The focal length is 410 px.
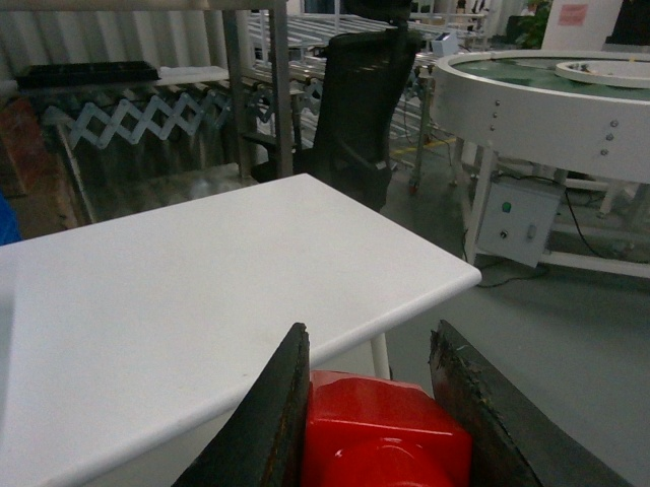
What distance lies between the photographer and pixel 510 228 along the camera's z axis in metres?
1.657

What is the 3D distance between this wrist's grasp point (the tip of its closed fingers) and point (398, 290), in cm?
46.1

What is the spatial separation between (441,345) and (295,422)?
0.119 feet

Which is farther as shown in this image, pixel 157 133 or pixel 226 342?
pixel 157 133

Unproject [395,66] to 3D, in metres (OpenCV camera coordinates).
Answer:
(0.225, -0.640, 1.387)

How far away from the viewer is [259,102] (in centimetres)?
182.9

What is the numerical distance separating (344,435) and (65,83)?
1874 millimetres

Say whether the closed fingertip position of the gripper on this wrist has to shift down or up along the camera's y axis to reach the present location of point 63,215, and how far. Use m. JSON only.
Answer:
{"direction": "up", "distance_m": 0.127}

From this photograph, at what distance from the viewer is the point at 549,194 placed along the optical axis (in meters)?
1.524

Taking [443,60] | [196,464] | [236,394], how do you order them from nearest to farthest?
[196,464] → [236,394] → [443,60]

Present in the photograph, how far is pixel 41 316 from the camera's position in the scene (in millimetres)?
515

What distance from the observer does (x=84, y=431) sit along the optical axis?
0.374 metres

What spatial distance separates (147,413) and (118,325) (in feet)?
0.501

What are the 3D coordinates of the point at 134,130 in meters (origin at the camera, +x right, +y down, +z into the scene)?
(-0.756, -0.478, 1.578)

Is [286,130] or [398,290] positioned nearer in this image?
[398,290]

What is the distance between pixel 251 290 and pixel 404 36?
111.0cm

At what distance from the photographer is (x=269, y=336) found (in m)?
0.478

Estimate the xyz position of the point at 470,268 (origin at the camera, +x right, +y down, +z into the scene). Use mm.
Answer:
(208, 22, 603)

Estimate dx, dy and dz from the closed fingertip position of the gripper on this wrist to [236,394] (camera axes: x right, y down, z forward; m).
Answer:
(-0.103, 0.118, 0.308)

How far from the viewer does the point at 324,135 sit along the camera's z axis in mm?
1397

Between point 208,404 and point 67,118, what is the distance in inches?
57.09

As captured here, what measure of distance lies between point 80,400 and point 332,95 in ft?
3.668

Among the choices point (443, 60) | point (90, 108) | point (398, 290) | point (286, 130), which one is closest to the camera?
point (398, 290)

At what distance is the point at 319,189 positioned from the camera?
2.815 ft

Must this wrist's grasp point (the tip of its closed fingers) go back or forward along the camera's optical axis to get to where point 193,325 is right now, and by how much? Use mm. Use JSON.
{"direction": "forward", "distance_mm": 395}

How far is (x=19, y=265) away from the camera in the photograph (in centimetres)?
61.6

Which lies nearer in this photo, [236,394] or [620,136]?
[236,394]
